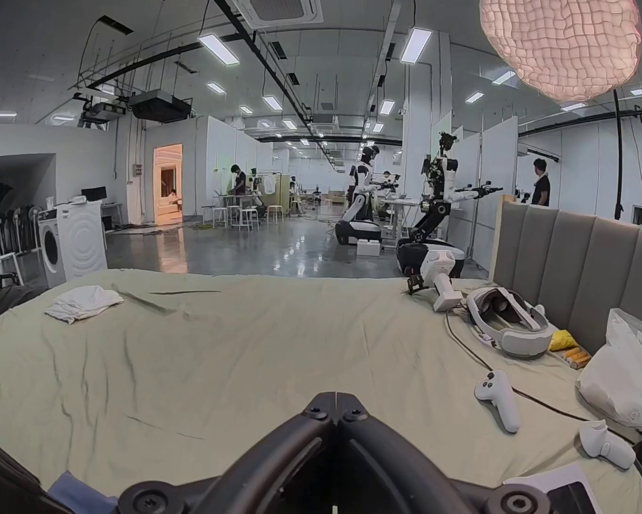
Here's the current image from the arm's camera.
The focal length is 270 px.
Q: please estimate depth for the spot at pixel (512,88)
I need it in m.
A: ~4.93 m
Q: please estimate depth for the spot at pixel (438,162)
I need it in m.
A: ~2.33 m
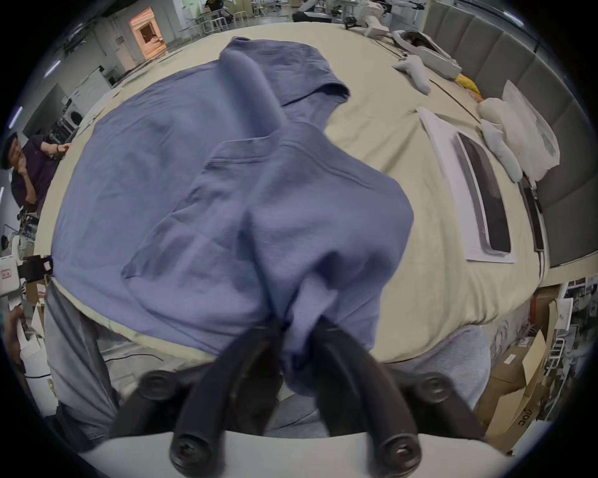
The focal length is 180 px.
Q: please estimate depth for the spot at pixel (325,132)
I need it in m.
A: ~0.14 m
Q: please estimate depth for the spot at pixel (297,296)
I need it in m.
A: ~0.10 m
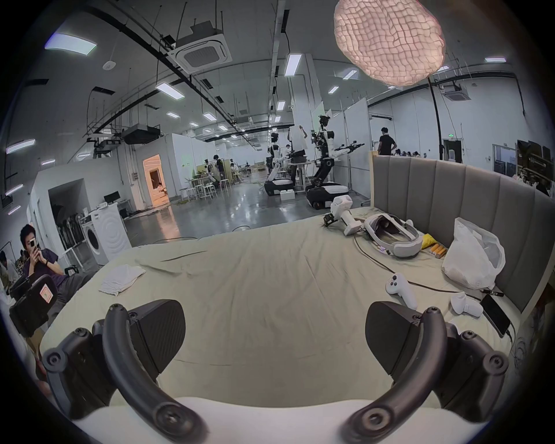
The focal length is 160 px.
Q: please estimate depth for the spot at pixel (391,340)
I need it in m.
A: ~0.05 m
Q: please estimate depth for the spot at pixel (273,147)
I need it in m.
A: ~3.60 m
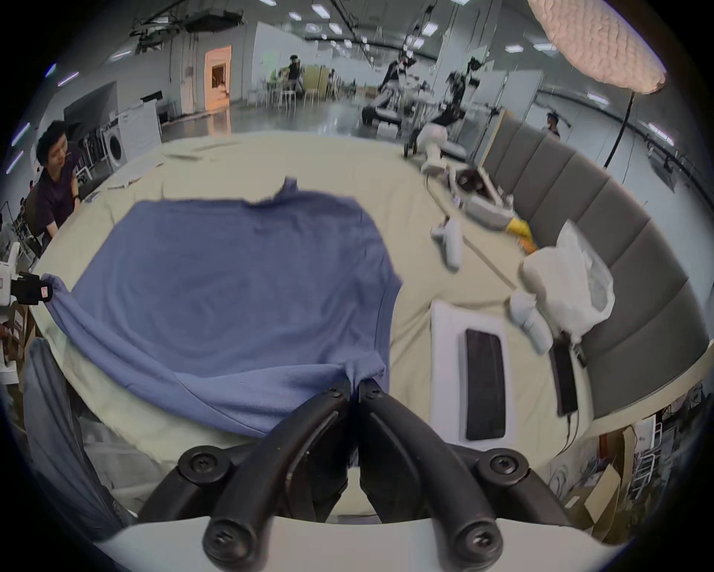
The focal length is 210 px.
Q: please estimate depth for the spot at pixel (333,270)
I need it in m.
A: ~0.31 m
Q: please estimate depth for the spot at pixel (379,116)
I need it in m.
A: ~2.72 m
